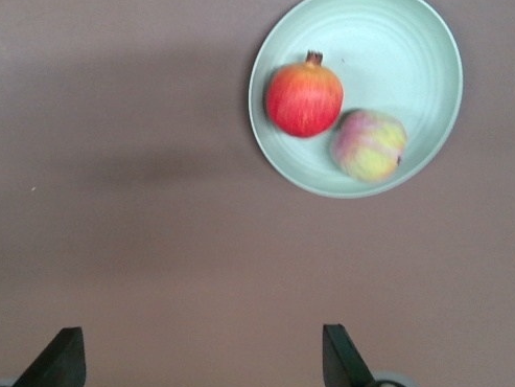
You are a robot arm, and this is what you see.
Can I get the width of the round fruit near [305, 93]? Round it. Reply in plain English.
The true width of the round fruit near [305, 93] is 8 cm.
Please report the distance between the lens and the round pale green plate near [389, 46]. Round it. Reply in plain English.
From where the picture was taken, the round pale green plate near [389, 46] is about 43 cm away.
